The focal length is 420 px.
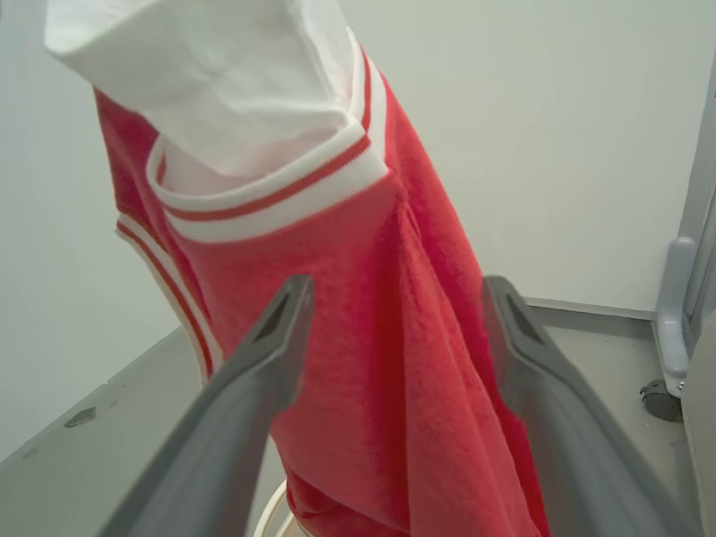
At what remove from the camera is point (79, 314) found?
0.757 m

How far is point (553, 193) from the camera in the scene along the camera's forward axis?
0.748m

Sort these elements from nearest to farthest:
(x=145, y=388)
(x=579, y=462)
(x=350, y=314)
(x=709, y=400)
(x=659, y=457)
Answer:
(x=579, y=462)
(x=350, y=314)
(x=709, y=400)
(x=659, y=457)
(x=145, y=388)

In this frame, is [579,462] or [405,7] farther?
[405,7]

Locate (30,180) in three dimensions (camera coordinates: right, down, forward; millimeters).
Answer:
(-511, -138, 666)

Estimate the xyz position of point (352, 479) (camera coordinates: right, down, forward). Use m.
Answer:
(-0.002, 0.085, 0.174)

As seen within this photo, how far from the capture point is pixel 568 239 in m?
0.775

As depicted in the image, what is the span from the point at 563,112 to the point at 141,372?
3.283ft

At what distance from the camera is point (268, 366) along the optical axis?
84mm

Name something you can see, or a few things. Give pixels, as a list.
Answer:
- basket [268,517]

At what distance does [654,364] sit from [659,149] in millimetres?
390

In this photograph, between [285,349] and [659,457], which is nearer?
[285,349]

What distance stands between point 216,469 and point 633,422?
782 mm

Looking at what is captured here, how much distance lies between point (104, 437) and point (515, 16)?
1.036m

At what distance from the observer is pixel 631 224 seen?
0.713 meters

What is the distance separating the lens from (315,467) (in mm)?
178

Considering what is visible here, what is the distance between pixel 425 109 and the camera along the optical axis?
30.60 inches

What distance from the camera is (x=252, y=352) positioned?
0.086 meters
